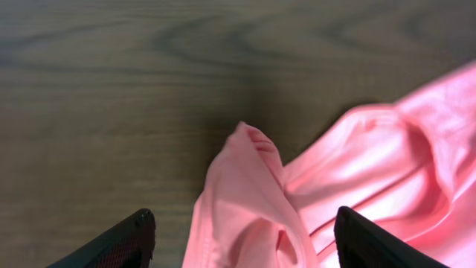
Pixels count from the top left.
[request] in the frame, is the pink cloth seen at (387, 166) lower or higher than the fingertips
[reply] higher
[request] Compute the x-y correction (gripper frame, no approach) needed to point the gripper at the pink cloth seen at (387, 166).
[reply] right 14.1 cm, then down 5.5 cm
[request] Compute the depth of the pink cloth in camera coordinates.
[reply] 22.8 cm
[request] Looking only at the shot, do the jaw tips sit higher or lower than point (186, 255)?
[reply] higher
